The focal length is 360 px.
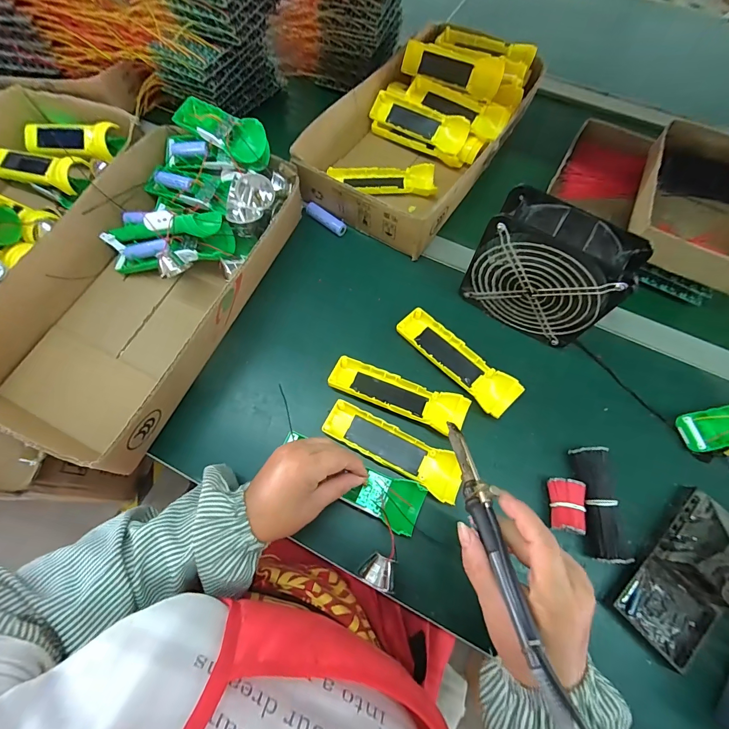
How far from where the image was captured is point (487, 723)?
25.6 cm

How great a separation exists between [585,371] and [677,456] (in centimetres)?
13.3

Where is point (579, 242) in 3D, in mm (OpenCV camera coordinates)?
(198, -113, 330)

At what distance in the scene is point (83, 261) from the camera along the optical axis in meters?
0.473

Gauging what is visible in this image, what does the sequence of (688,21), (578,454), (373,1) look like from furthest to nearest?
1. (688,21)
2. (373,1)
3. (578,454)

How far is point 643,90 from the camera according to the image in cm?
93.4

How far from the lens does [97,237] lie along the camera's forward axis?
0.474 m

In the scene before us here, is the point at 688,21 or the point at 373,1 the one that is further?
the point at 688,21

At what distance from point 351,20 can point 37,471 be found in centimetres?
100.8

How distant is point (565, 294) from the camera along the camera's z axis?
14.62 inches

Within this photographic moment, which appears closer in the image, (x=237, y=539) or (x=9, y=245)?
(x=237, y=539)

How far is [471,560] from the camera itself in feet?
0.863

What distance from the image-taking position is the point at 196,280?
19.27 inches

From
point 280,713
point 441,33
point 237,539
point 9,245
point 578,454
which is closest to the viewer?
point 280,713

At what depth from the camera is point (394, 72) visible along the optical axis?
1.891 feet

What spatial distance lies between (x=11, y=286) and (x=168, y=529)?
1.129 feet

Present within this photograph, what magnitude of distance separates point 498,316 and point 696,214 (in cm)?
32.3

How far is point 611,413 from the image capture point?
432 mm

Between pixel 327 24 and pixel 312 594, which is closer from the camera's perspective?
pixel 312 594

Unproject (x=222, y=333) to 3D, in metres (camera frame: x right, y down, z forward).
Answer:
(-0.177, -0.039, 0.448)

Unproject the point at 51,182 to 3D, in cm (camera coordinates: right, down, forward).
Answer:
(-42.1, -24.6, 48.3)

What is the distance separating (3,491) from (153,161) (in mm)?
711

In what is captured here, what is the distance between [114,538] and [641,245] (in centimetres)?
54.2
